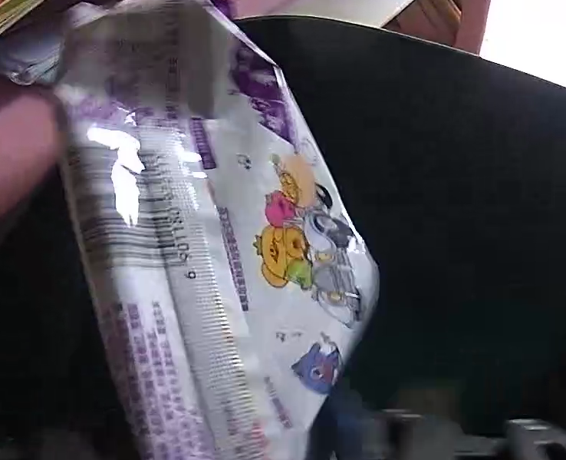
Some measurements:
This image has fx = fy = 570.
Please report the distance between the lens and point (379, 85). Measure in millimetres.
232
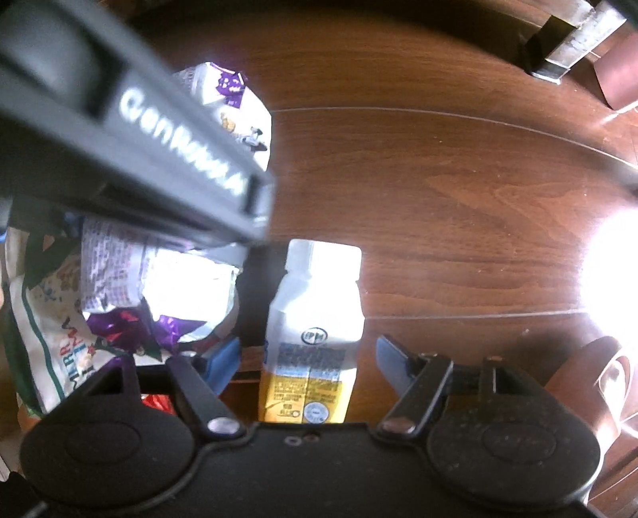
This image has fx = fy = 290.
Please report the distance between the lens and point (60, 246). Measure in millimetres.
157
